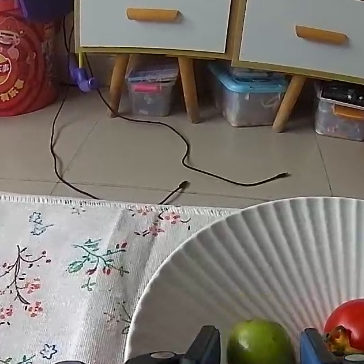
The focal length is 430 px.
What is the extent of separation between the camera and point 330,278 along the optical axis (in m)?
0.207

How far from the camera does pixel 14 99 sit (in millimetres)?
1125

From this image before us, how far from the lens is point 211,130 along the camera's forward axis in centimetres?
109.4

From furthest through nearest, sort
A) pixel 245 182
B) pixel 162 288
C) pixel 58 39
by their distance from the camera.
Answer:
pixel 58 39, pixel 245 182, pixel 162 288

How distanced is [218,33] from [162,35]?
0.427 feet

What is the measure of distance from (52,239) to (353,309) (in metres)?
0.182

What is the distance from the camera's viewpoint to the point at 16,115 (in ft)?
3.762

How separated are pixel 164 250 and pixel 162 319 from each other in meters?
0.088

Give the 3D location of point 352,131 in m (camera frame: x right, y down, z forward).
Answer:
(0.445, -0.143, 1.071)

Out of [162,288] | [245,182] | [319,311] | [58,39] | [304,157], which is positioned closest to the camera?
[162,288]

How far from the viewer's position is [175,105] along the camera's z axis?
3.785ft

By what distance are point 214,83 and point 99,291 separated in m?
0.976

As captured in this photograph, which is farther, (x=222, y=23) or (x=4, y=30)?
(x=4, y=30)

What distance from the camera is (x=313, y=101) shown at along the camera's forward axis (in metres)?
1.111

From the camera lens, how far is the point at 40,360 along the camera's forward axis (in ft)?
0.615

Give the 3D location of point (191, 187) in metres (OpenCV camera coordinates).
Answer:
(0.019, 0.011, 0.885)

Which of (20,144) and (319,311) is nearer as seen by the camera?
(319,311)

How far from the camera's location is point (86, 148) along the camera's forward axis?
1004 millimetres

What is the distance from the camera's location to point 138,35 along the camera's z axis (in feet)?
3.196

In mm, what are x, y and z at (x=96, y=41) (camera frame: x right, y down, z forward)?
(-215, -338, 989)

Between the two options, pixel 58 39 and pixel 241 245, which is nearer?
pixel 241 245

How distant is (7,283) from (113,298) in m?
0.067

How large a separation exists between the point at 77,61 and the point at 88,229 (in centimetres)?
97.2
